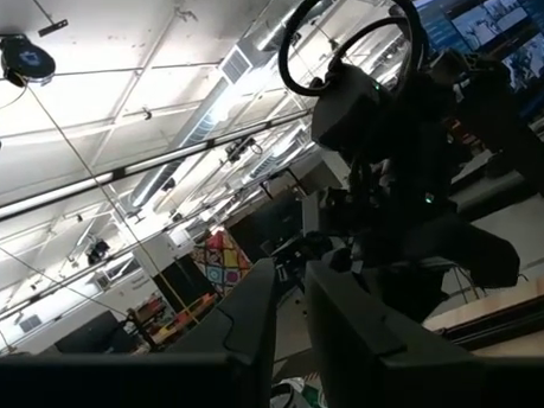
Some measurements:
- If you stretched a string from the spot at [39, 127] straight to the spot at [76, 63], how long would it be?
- 68cm.
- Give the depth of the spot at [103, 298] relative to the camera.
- 472cm.
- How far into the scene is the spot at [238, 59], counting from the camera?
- 387cm.
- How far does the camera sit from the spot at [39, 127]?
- 308cm.
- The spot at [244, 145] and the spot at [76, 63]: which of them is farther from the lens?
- The spot at [244, 145].
